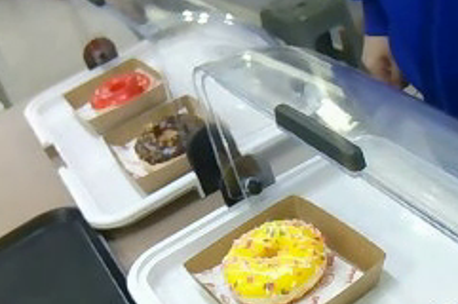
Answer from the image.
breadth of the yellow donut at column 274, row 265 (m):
0.091
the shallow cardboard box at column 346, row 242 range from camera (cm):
59.8
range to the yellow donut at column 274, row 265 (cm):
58.1
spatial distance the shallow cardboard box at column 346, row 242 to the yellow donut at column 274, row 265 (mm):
67
